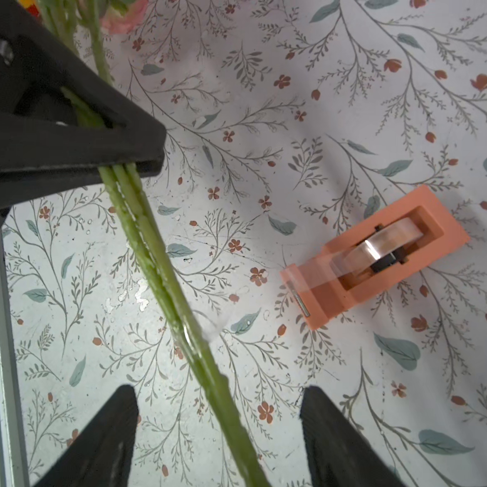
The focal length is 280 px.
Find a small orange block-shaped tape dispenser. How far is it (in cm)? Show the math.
Pixel: (412, 233)
Opposite edges: (297, 303), (449, 211)
Apparent span = sqrt((449 - 297)^2 + (303 - 211)^2) = 178 px
Physical span ≈ 11.2 cm
Depth = focal length * physical span / apparent span = 280 * 11.2 / 178 = 17.6 cm
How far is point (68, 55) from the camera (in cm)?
10.7
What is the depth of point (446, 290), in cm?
21.9
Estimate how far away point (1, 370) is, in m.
0.31
